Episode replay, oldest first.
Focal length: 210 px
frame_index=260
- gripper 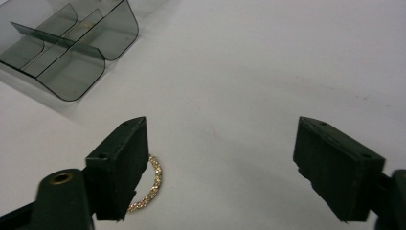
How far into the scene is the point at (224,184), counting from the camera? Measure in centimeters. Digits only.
14.3
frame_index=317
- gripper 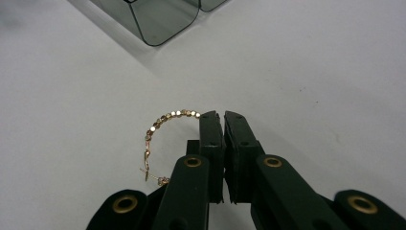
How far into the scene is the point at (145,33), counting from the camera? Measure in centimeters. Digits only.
15.7
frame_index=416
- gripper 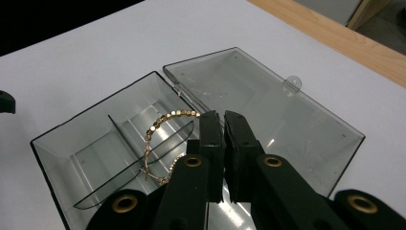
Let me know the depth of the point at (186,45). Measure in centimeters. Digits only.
29.6
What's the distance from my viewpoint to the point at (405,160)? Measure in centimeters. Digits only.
19.9
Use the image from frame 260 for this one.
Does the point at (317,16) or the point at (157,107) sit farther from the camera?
point at (317,16)
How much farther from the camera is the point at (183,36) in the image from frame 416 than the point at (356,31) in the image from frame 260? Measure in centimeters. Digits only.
10.7
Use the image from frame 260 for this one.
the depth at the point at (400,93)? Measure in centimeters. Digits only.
15.8
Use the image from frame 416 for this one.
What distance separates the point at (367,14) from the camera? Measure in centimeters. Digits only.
123.6
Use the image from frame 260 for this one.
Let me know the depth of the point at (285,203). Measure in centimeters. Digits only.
13.1
